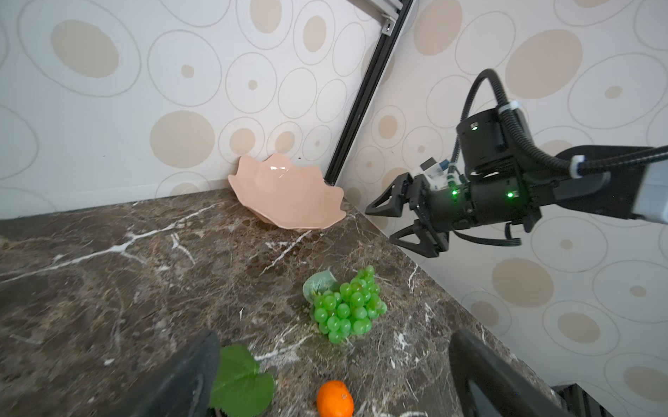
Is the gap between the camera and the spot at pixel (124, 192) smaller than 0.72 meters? Yep
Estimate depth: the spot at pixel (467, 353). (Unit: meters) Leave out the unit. 0.083
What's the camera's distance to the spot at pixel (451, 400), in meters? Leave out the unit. 0.355
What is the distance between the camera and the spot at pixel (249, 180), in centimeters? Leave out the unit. 52.6
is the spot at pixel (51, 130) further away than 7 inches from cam Yep
